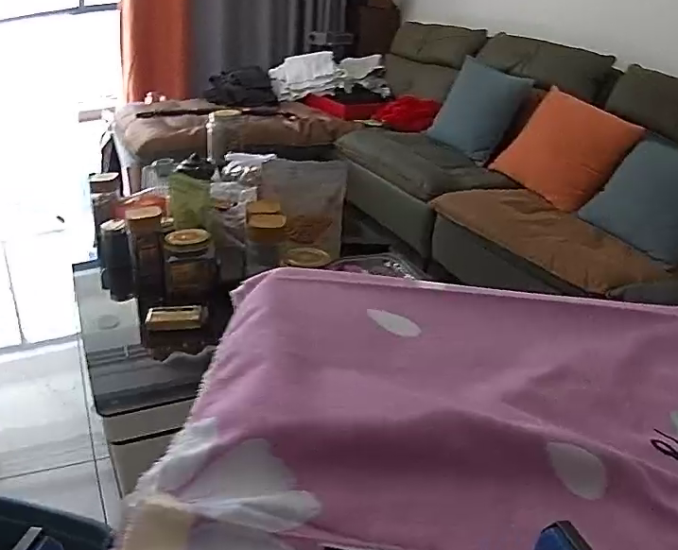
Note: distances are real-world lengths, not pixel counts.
Please compute the straight-line distance between the spot at (93, 92) and the spot at (361, 9). Use a full sentence.
Answer: The spot at (93, 92) and the spot at (361, 9) are 7.7 feet apart.
Estimate how far from the lens the spot at (361, 9) is. Use a full sentence.
Answer: The spot at (361, 9) appears at a camera distance of 11.3 feet.
Compute the norm of the vector from the spot at (565, 134) to the spot at (136, 138). Use a full sentence.
Answer: The estimated distance from the spot at (136, 138) to the spot at (565, 134) is 5.3 feet.
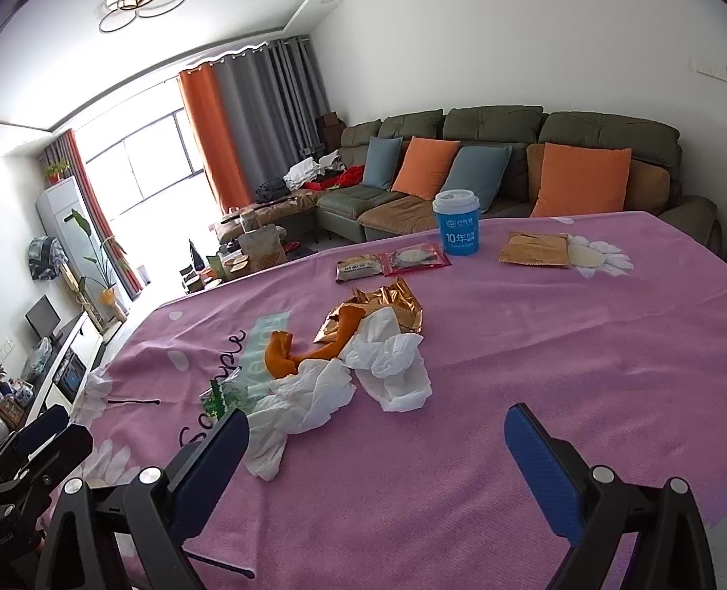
Please compute the straight-line distance between the spot at (189, 331) and the spot at (325, 302). Use a full sentence.
Answer: The spot at (189, 331) and the spot at (325, 302) are 0.7 feet apart.
Estimate how far from the lens the spot at (189, 331) is. Use a full sentence.
Answer: The spot at (189, 331) appears at a camera distance of 1.3 feet.
Compute the norm of the vector from the spot at (409, 324) to the spot at (411, 87). Use a full sentence.
Answer: The estimated distance from the spot at (411, 87) to the spot at (409, 324) is 8.4 feet.
